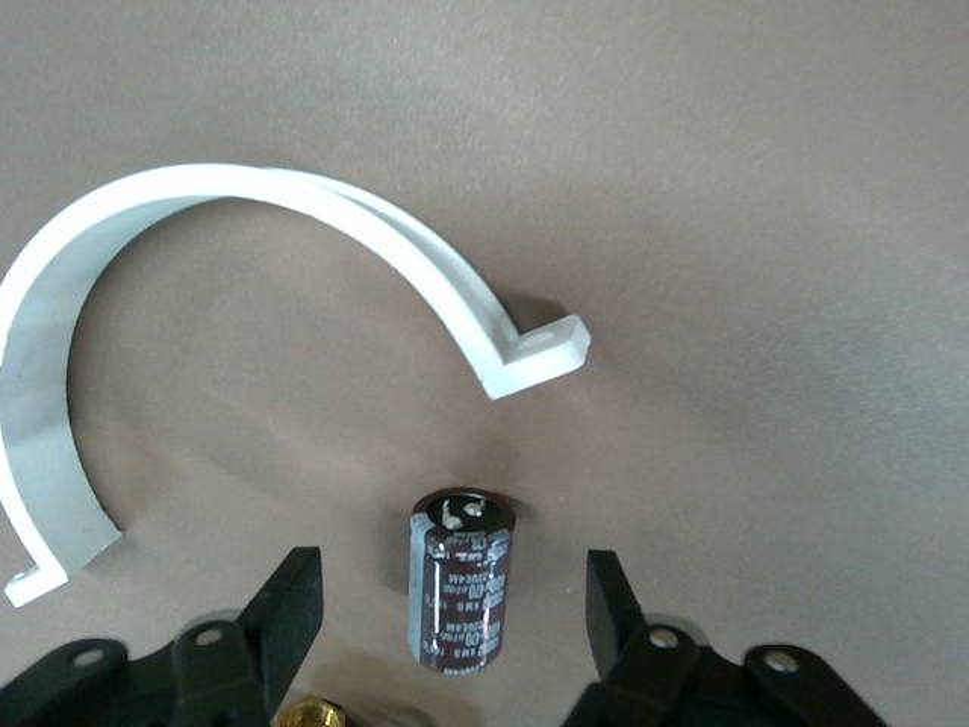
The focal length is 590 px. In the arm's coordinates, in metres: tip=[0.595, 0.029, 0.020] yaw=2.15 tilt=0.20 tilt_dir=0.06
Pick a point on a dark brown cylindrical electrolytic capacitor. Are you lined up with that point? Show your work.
Dark brown cylindrical electrolytic capacitor: pixel (462, 529)
Going straight down, the gripper lands at: (452, 591)
Error right in the picture ≈ 0.003 m
Error up in the picture ≈ 0.017 m
Picture right, in the arm's axes = (cos(yaw), sin(yaw)) = (cos(2.15), sin(2.15)) = (-0.547, 0.837)
Picture up, in the arm's axes = (-sin(yaw), cos(yaw)) = (-0.837, -0.547)
Move = error right · picture right + error up · picture up = 0.003 · (-0.547, 0.837) + 0.017 · (-0.837, -0.547) = (-0.016, -0.007) m
Goal = tip + move = (0.595, 0.029) + (-0.016, -0.007) = (0.579, 0.022) m
Length of the move = √((-0.016)² + (-0.007)²) = 0.017 m
Lined up (within 0.02 m)? 0.017 < 0.02, so yes
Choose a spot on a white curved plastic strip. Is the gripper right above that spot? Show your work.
White curved plastic strip: pixel (52, 506)
Going straight down, the gripper lands at: (452, 591)
Error right in the picture ≈ -0.128 m
Error up in the picture ≈ 0.017 m
Picture right, in the arm's axes = (cos(yaw), sin(yaw)) = (cos(2.15), sin(2.15)) = (-0.547, 0.837)
Picture up, in the arm's axes = (-sin(yaw), cos(yaw)) = (-0.837, -0.547)
Move = error right · picture right + error up · picture up = -0.128 · (-0.547, 0.837) + 0.017 · (-0.837, -0.547) = (0.056, -0.116) m
Goal = tip + move = (0.595, 0.029) + (0.056, -0.116) = (0.651, -0.087) m
Length of the move = √(0.056² + (-0.116)²) = 0.129 m
Lined up (within 0.02 m)? 0.129 ≥ 0.02, so no
